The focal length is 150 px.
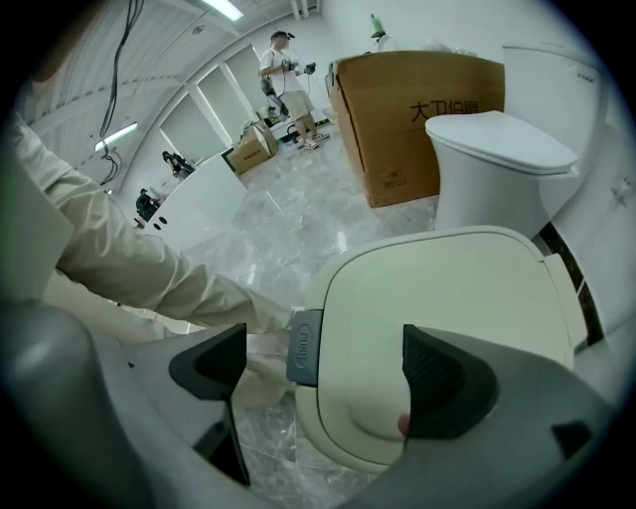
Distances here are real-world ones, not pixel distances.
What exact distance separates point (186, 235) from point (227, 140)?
306.1 cm

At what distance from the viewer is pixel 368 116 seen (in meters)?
0.40

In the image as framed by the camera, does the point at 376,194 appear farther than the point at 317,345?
Yes

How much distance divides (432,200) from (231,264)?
4.027ft

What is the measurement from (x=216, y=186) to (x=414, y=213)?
160.5cm

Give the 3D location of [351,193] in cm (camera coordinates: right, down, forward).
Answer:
(19.9, -37.0, 87.0)

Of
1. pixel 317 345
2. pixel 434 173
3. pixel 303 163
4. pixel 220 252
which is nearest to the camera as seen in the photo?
pixel 317 345

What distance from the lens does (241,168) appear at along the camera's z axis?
2.29 m

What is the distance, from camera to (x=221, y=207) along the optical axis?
1230 millimetres

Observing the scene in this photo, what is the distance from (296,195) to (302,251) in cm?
56.1

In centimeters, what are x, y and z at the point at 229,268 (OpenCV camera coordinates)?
(-58.0, 9.8, 88.6)

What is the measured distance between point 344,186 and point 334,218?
303 millimetres

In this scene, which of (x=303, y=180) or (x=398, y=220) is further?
(x=303, y=180)

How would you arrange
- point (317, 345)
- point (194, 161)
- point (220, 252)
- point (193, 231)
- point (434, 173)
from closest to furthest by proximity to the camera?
point (317, 345) < point (434, 173) < point (220, 252) < point (193, 231) < point (194, 161)

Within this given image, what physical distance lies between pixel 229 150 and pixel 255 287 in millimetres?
3419

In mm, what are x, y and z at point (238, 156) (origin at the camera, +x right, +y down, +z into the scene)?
(-1377, -1661, 2119)

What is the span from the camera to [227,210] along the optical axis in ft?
4.24

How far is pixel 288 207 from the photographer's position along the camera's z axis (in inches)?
40.57

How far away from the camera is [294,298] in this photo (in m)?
0.61

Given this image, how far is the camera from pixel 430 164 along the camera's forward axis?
0.51 m

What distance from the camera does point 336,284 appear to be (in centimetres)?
14.6

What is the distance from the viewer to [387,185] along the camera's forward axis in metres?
0.61

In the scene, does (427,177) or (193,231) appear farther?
(193,231)
